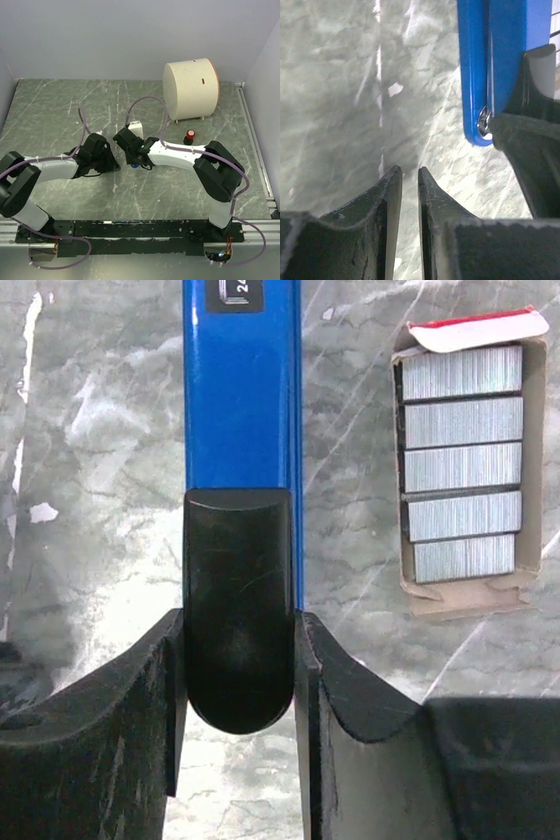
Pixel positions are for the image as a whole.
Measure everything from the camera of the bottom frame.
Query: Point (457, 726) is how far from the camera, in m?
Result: That's 0.039 meters.
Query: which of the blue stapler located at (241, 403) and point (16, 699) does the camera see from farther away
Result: It's point (16, 699).
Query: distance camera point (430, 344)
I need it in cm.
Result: It's 13.7 centimeters away.
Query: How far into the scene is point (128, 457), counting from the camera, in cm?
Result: Point (128, 457) sits about 16.4 centimeters away.
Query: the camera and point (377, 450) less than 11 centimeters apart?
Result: No.
